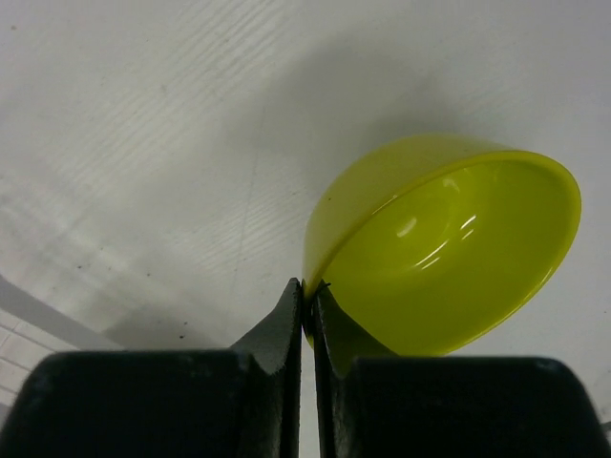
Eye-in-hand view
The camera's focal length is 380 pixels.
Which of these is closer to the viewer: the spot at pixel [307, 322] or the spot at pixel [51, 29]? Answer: spot at pixel [307, 322]
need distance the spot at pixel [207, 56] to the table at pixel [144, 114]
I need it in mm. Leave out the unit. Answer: 45
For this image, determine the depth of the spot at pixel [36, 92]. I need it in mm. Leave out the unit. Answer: 186
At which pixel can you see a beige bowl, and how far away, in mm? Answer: Not in frame.
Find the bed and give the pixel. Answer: Not in frame.
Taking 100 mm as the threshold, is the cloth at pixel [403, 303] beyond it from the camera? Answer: No cloth visible.
